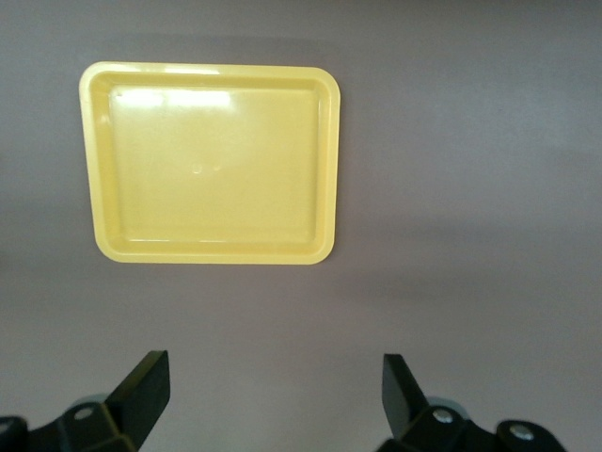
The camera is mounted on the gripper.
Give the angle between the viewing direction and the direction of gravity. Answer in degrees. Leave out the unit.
13
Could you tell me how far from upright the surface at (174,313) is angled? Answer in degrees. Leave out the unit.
90
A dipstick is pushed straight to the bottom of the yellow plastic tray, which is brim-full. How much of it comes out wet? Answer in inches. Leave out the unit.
1.1
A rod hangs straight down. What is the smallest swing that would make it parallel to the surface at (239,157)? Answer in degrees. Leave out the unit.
89
